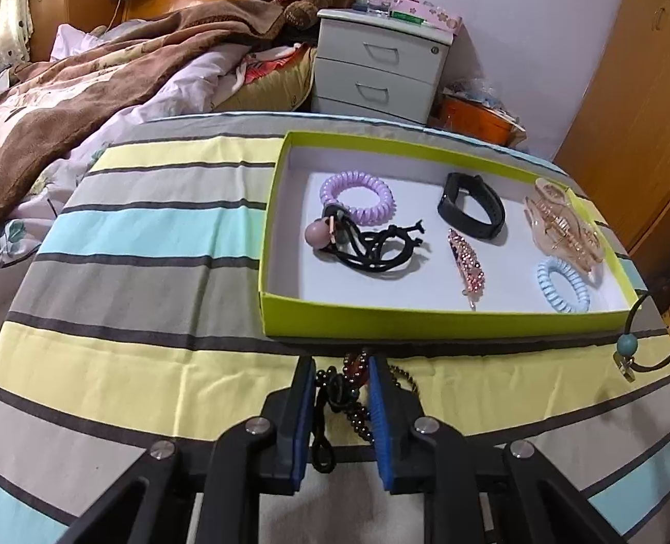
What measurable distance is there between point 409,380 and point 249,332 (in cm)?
8.2

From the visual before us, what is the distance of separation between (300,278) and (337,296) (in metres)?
0.02

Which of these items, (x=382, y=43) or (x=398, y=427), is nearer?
(x=398, y=427)

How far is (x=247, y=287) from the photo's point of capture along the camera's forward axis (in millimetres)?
167

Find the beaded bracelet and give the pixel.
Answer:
[352,394]

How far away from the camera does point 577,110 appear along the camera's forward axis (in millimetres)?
948

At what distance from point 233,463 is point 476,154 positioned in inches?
14.21

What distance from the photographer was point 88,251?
0.546 feet

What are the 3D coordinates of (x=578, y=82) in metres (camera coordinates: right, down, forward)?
(1.025, -0.821, 0.861)

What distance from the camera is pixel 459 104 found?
99.5 cm

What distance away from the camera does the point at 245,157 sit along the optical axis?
246mm

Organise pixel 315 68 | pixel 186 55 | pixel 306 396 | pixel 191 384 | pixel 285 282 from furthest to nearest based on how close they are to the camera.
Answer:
pixel 315 68 → pixel 186 55 → pixel 285 282 → pixel 191 384 → pixel 306 396

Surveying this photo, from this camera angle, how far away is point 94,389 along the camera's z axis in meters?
0.12

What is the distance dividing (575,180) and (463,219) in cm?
110.3

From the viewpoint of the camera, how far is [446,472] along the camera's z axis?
0.191ft

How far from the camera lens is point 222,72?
24.18 inches

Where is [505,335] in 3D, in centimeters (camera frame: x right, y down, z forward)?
(9.7, 3.5, 16.0)

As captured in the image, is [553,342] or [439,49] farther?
[439,49]
